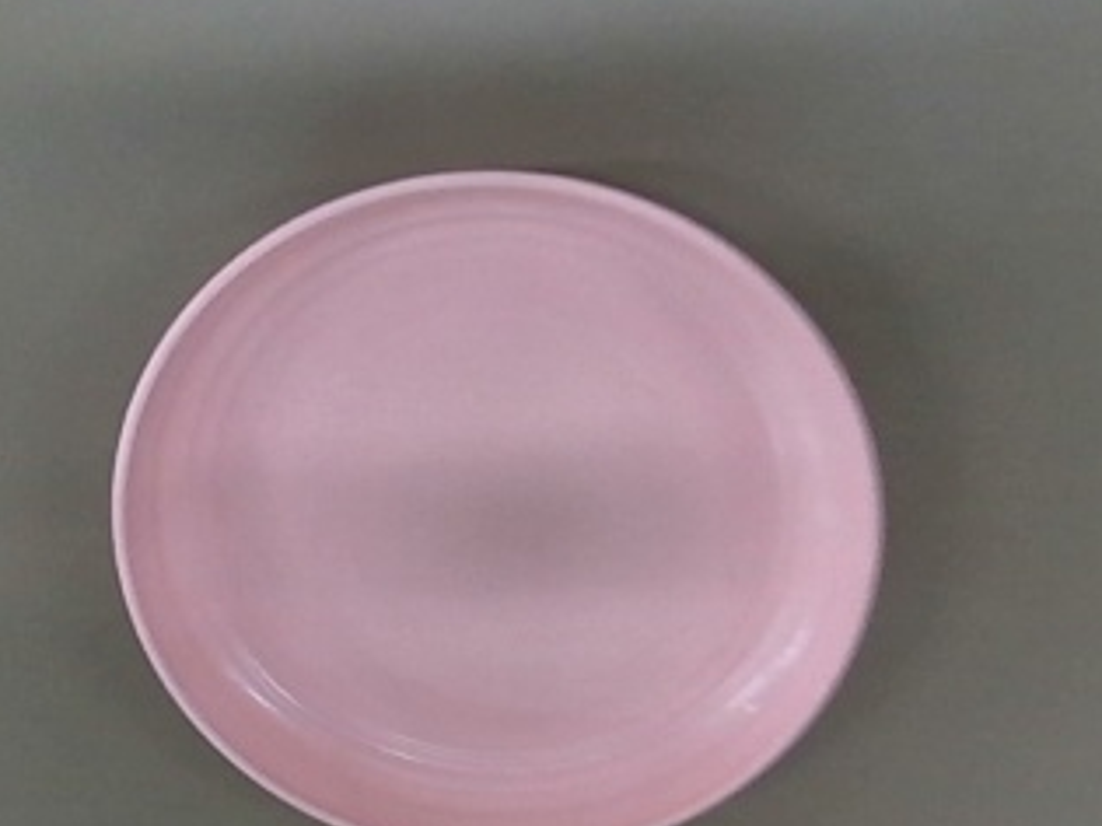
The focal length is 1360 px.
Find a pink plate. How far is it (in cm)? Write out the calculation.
Position in the image: (495, 491)
Opposite edges: (117, 516), (879, 516)
Size in pixels = 879 - 117 = 762 px
Actual size ≈ 19.8 cm
Depth = focal length · actual size / size in pixels = 1360 · 19.8 / 762 = 35.3 cm
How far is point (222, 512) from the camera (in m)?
0.371
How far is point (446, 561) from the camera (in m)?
0.380
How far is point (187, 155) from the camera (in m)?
0.337
